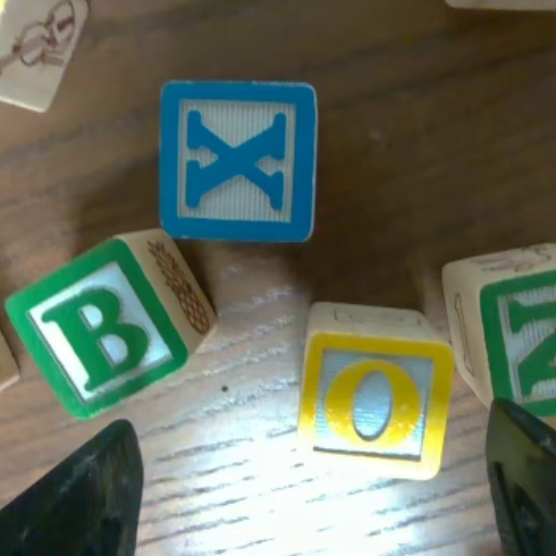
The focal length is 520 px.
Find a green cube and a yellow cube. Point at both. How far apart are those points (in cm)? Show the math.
Green cube: pixel (103, 317), depth ≈ 10.5 cm
Yellow cube: pixel (374, 399), depth ≈ 10.4 cm
Gap in the image plane ≈ 5.8 cm
Depth gap = 10.5 - 10.4 = 0.1 cm
Distance = sqrt(gap in the image plane^2 + depth gap^2) = sqrt(5.8^2 + 0.1^2) = 5.8 cm
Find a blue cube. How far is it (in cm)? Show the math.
Position in the image: (236, 186)
Edges: (236, 239), (239, 83)
Size in pixels = sqrt((239 - 236)^2 + (239 - 83)^2) = 156 px
Real size ≈ 3.0 cm
Depth = focal length * real size / size in pixels = 520 * 3.0 / 156 = 10.0 cm
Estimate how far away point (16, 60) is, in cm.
10.9
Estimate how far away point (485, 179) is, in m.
0.128
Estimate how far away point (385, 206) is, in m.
0.129
